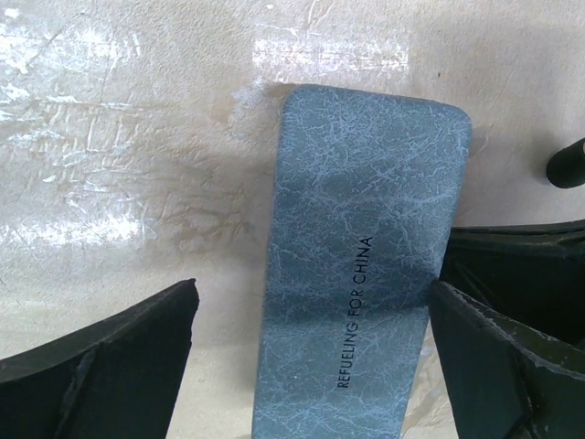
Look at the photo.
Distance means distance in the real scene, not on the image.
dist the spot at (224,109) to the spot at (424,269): 0.098 metres
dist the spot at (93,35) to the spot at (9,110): 0.039 metres
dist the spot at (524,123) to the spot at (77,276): 0.213 metres
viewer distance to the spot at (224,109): 0.156 metres
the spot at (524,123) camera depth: 0.180 metres
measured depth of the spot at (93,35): 0.141 metres
